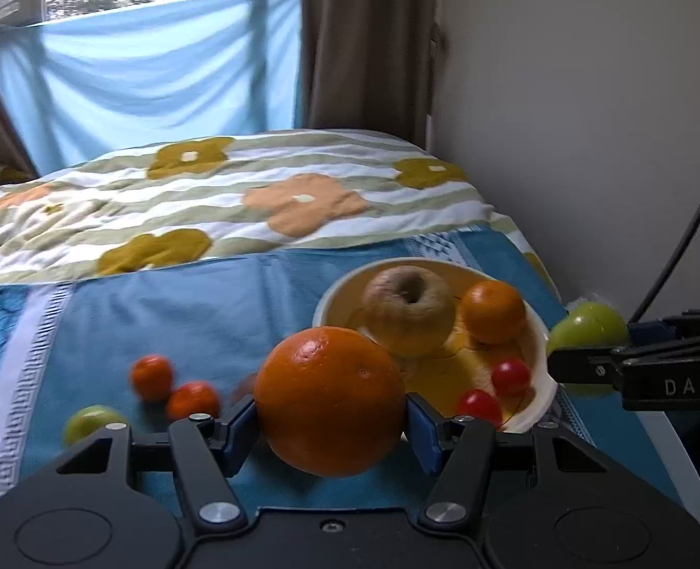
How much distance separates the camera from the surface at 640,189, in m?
Around 0.652 m.
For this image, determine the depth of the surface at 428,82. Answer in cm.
The depth is 135.5 cm.
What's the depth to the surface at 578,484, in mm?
I'd say 60 mm.
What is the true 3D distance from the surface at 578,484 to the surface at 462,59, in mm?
Approximately 1438 mm.
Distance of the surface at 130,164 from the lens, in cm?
Estimated at 105.9 cm.
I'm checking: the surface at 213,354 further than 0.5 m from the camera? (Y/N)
N
